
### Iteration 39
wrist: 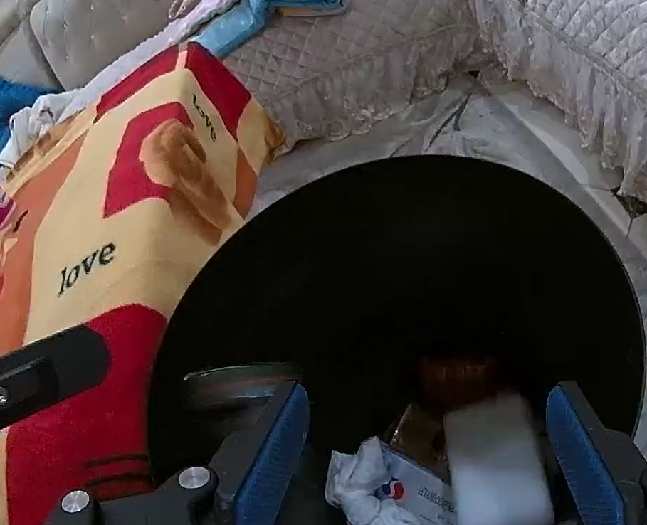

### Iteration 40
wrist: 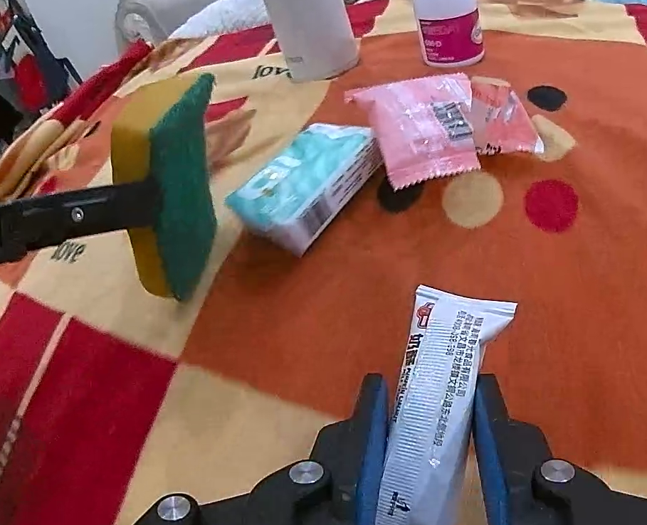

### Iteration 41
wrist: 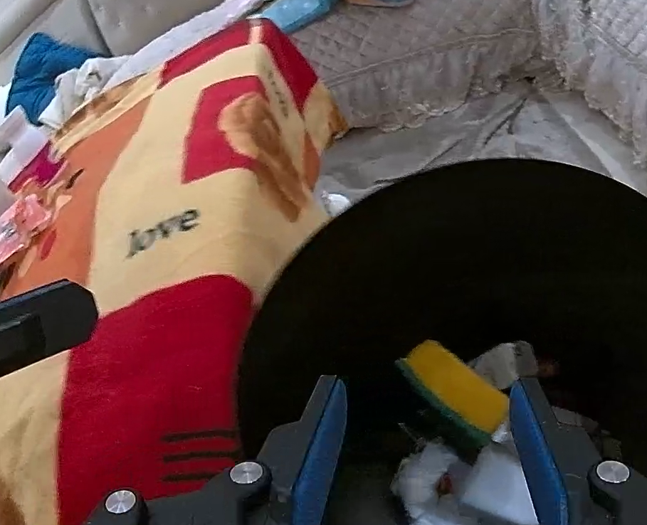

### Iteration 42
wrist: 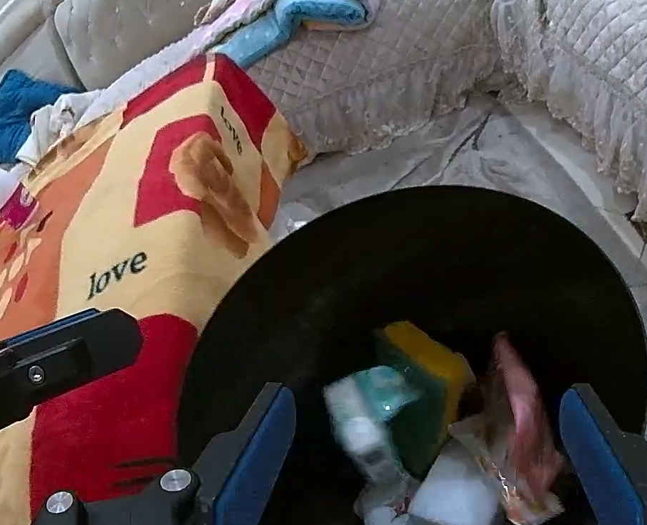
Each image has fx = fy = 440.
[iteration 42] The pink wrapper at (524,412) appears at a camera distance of 8 in.
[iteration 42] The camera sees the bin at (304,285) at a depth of 10 in.
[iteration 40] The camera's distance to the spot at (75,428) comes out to 8 in.
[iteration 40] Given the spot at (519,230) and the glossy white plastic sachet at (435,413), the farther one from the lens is the spot at (519,230).
